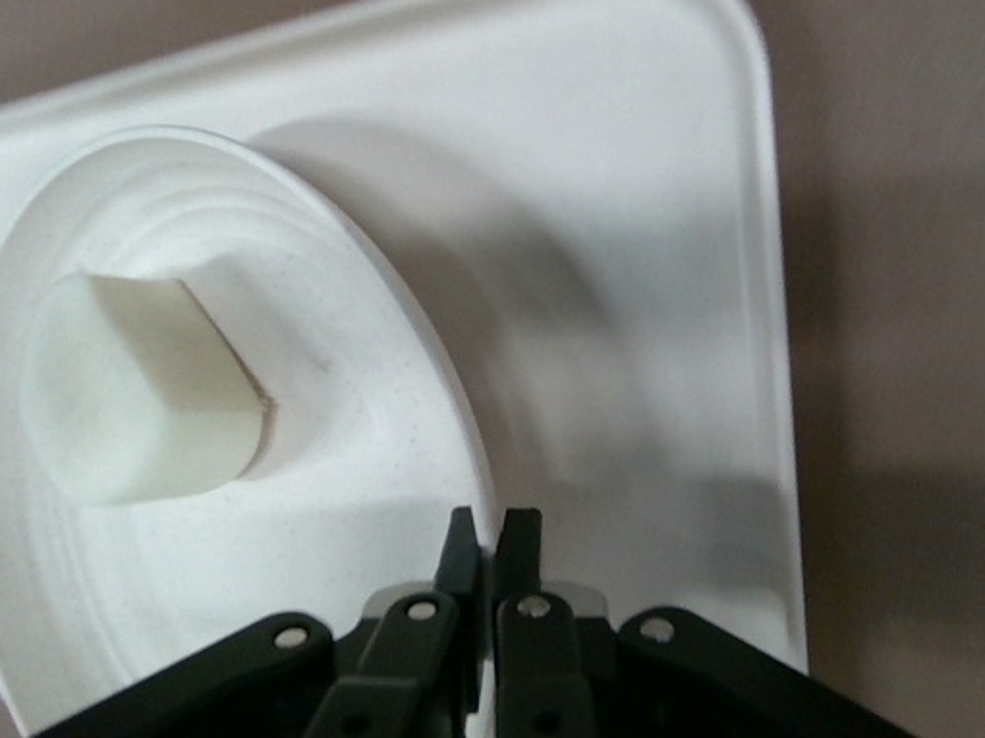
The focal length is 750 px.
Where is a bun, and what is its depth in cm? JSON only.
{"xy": [138, 389], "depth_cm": 19.2}
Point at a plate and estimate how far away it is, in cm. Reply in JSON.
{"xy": [360, 325], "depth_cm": 20.0}
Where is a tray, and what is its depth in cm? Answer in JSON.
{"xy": [638, 103], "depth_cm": 16.1}
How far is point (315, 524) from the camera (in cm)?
21.4
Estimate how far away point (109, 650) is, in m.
0.244
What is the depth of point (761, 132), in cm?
15.1
